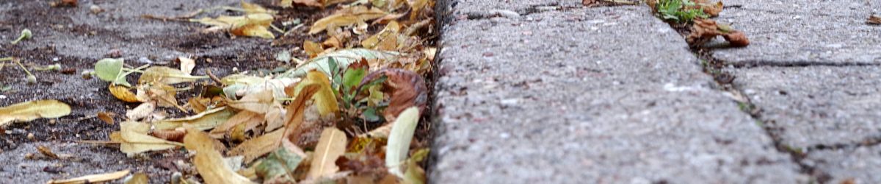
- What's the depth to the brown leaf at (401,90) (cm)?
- Around 87.2 cm.
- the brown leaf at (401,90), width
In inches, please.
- Roughly 1.6 in.
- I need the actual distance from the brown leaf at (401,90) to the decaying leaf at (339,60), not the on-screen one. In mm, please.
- approx 194 mm
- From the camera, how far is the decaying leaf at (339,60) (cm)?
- Maybe 105.7 cm.
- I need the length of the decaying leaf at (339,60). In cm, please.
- It's about 9.7 cm long.
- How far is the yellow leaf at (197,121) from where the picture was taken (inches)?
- Approximately 38.3 in.
